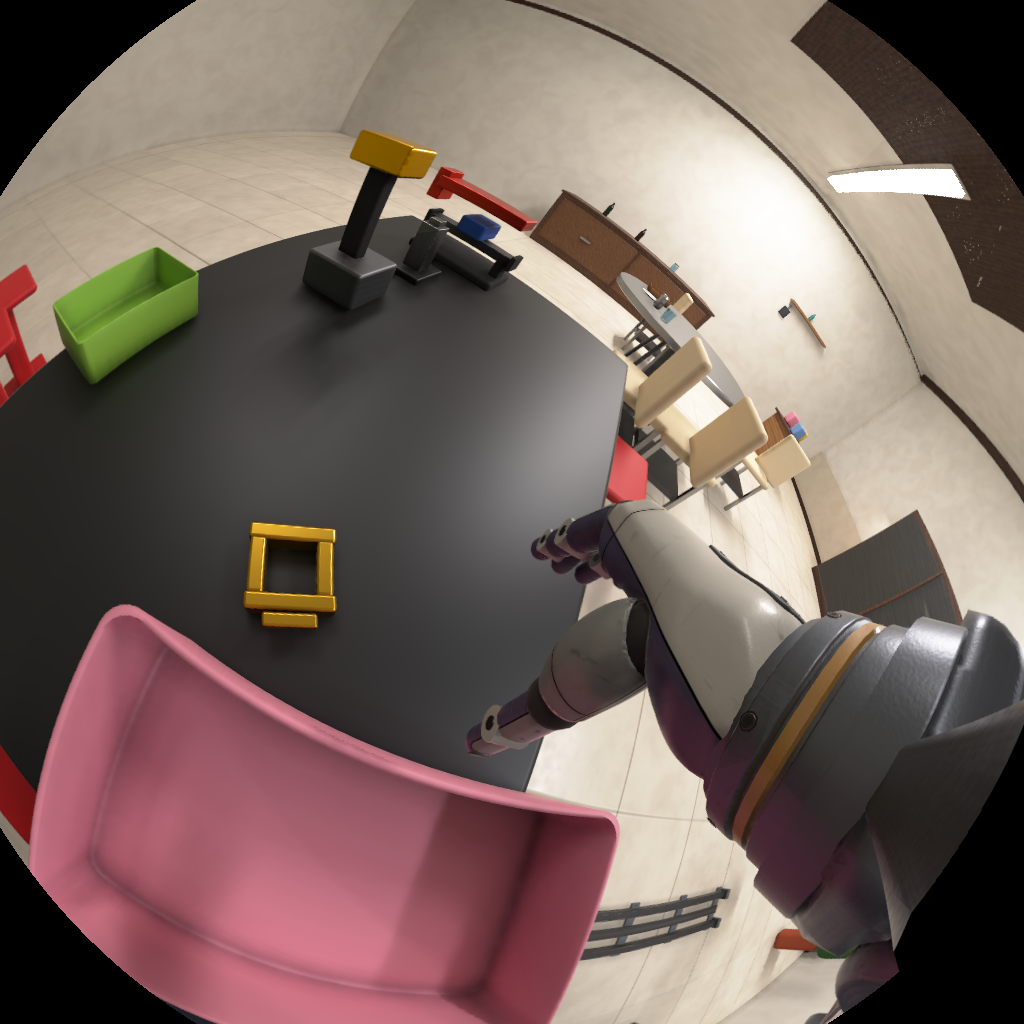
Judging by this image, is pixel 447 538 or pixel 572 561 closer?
pixel 572 561

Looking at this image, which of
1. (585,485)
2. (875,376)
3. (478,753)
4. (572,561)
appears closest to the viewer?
(478,753)

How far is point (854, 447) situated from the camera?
4.986 m

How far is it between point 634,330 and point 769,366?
13.039 ft

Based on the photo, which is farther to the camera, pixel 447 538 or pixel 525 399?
pixel 525 399

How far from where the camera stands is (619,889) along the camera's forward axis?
0.863 meters

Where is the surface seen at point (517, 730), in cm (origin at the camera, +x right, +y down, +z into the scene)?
(0.2, 8.2, 11.9)

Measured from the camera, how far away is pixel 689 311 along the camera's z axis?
4.135m

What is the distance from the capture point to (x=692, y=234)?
4.198 m

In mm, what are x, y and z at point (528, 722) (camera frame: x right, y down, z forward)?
(6, 75, 114)

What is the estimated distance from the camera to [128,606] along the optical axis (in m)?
0.137

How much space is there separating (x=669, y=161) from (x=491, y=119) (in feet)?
10.062

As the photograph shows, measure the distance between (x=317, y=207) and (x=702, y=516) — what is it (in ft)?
13.380

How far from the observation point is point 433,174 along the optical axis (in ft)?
13.535

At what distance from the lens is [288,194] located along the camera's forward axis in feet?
6.136

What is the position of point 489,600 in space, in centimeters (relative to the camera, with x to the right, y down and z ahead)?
(-2.8, 11.1, 44.3)

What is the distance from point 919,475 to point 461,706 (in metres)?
7.666

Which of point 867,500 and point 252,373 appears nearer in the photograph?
point 252,373

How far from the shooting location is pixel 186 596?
0.822 ft

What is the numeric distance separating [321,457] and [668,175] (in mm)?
6741

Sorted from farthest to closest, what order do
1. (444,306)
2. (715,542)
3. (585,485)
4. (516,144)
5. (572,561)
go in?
(516,144) > (715,542) > (444,306) > (585,485) > (572,561)

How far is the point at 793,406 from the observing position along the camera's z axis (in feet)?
18.041

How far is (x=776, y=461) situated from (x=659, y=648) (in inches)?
131.90
